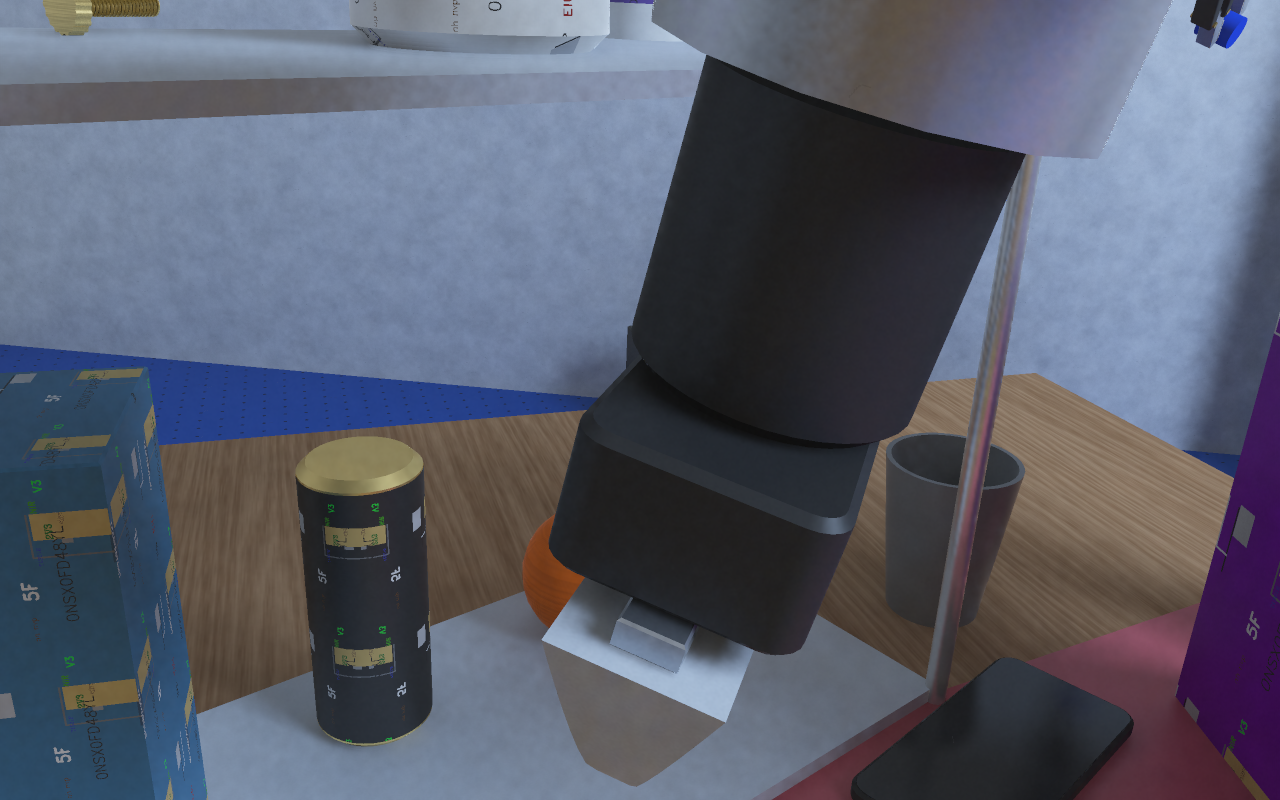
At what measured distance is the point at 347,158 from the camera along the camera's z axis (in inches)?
111.16

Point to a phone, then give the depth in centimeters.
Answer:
[1001, 742], 49.8 centimeters

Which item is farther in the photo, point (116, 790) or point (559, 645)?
point (116, 790)

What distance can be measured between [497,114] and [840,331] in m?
2.695

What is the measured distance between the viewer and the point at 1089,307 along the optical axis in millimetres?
2692

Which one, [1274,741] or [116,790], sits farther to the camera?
[1274,741]

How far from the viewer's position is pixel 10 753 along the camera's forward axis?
292mm

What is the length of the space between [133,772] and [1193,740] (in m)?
0.473

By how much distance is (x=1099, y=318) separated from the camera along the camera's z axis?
2.698m

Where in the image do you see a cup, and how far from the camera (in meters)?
[932,518], 0.571 meters

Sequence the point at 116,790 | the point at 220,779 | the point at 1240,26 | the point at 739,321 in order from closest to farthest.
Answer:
the point at 739,321, the point at 116,790, the point at 220,779, the point at 1240,26

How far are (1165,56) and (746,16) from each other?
8.936ft

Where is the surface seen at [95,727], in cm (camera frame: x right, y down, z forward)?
(-15.3, 9.2, 29.6)

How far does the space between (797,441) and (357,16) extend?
0.249 meters

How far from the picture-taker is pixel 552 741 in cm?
48.6

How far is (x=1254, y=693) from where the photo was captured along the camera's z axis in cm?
48.3

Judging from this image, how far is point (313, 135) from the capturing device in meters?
2.814

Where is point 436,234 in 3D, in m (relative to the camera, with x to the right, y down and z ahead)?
(-0.554, -0.450, 2.865)

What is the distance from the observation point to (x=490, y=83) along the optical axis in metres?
0.269
